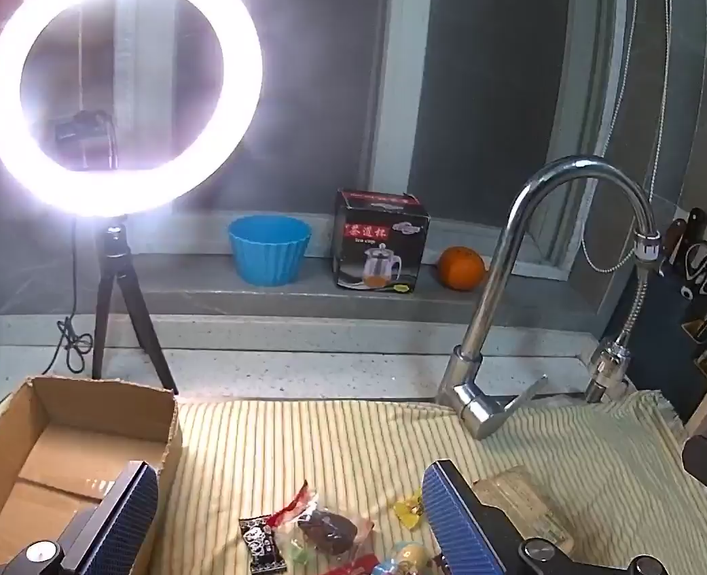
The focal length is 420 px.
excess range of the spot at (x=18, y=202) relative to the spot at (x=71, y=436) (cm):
8.3
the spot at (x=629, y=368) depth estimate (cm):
61.4
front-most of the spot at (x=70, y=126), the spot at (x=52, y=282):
spot at (x=70, y=126)
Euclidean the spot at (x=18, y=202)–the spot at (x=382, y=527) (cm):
57.0
